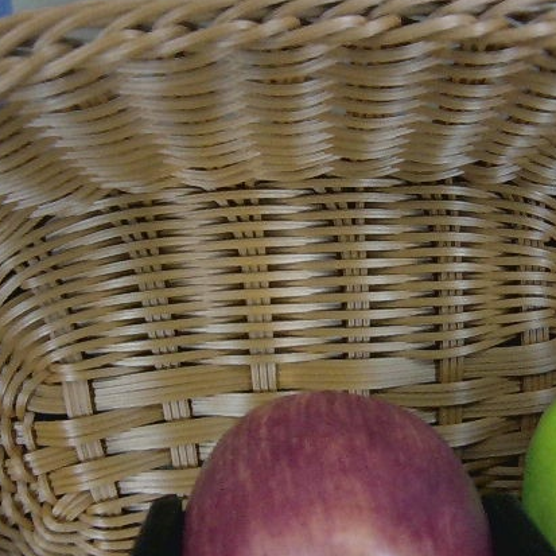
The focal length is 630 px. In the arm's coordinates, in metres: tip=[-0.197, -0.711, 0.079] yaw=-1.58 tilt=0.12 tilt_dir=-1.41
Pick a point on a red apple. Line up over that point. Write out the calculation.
Red apple: pixel (333, 509)
Spot straight below the gripper: (330, 522)
Offset right in the picture: about -0.005 m
Offset up in the picture: about 0.017 m
Picture right, in the arm's axes = (cos(yaw), sin(yaw)) = (cos(-1.58), sin(-1.58)) = (-0.009, -1.000)
Picture up, in the arm's axes = (-sin(yaw), cos(yaw)) = (1.000, -0.009)
Move = offset right * picture right + offset up * picture up = -0.005 * (-0.009, -1.000) + 0.017 * (1.000, -0.009) = (0.017, 0.005) m
Target = tip + move = (-0.197, -0.711) + (0.017, 0.005) = (-0.180, -0.706) m
Length of the move = sqrt(0.017^2 + 0.005^2) = 0.018 m
Lined up before moving (within 0.02 m)? 0.018 < 0.02, so yes
